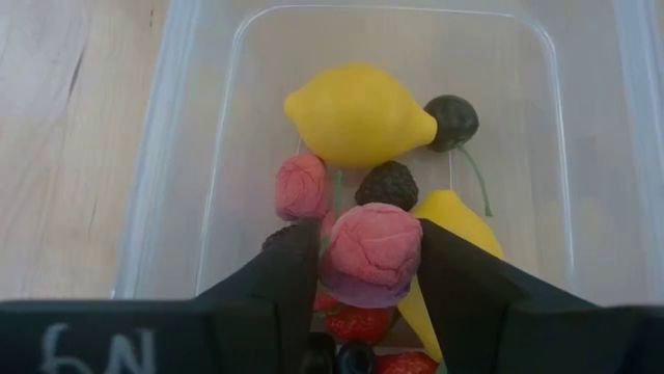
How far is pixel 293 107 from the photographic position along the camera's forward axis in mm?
135

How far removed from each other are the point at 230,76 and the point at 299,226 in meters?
0.127

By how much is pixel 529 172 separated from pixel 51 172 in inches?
9.82

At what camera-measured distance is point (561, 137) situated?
0.558 feet

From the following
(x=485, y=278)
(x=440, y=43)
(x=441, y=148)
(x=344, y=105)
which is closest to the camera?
(x=485, y=278)

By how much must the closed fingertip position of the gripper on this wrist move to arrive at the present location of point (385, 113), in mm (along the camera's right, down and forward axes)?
(10, -45, 16)

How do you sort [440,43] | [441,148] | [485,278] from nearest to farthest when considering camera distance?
[485,278], [441,148], [440,43]

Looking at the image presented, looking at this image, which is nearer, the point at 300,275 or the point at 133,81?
the point at 300,275

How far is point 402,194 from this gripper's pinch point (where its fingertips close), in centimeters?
3.5

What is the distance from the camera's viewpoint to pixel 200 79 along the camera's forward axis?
0.190 m

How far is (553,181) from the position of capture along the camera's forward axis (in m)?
0.165

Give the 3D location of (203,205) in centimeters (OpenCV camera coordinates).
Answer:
(-6.4, 0.9, 17.1)

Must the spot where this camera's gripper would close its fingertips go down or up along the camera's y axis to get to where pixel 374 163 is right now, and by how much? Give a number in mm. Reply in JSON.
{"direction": "up", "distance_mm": 28}

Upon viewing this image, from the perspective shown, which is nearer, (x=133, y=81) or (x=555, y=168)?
(x=555, y=168)

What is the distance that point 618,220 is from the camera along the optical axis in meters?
0.159

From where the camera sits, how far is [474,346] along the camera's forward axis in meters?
0.071

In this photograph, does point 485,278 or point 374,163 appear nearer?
point 485,278

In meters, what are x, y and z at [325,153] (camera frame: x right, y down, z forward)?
(-0.002, -0.013, 0.137)

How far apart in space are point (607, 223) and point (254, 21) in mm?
213

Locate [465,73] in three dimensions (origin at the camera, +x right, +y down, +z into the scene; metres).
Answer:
(0.073, -0.061, 0.182)

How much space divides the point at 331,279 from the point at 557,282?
118 mm

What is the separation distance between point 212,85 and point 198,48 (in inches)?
0.99

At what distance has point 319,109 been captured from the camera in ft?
0.419

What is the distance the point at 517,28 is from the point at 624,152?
85mm

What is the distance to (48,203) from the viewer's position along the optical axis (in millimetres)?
175

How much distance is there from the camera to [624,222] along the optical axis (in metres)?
0.158

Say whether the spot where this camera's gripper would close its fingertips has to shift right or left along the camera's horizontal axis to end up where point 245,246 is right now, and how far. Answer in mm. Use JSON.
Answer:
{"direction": "left", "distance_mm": 52}
